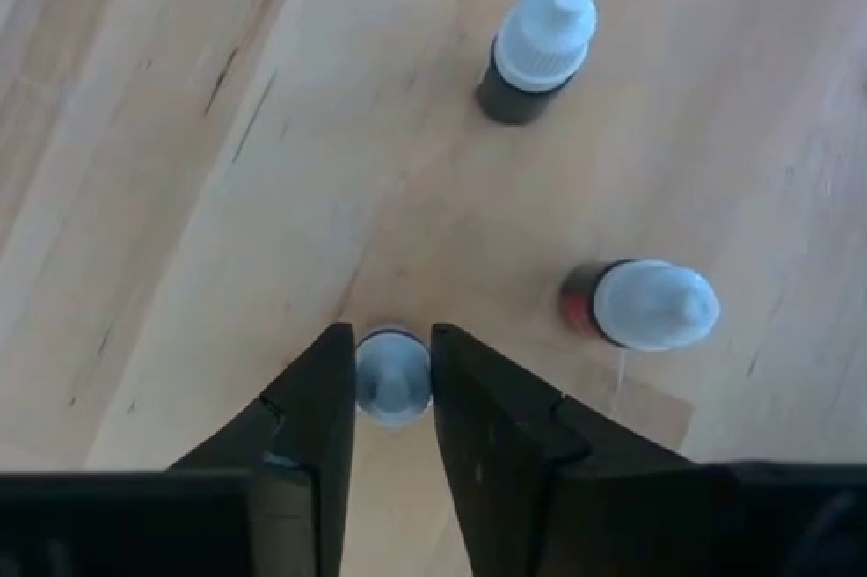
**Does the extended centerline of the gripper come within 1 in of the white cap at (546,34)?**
No

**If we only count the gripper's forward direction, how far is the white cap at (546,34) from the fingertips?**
1.6 cm

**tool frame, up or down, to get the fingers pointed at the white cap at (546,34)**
Up

